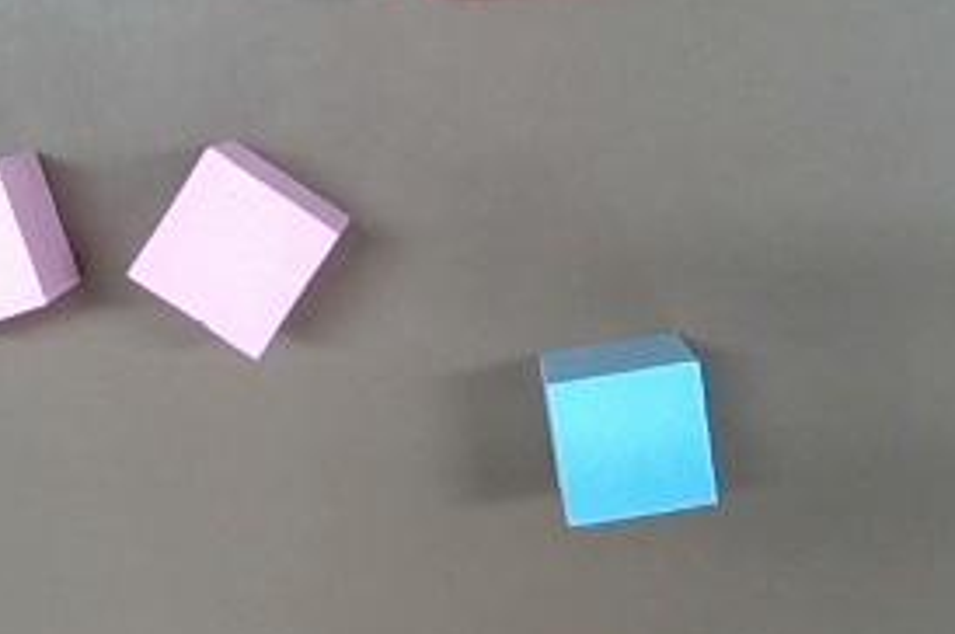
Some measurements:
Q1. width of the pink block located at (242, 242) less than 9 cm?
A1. yes

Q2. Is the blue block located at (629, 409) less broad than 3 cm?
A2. no

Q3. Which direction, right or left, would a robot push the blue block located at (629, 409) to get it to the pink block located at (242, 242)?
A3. left

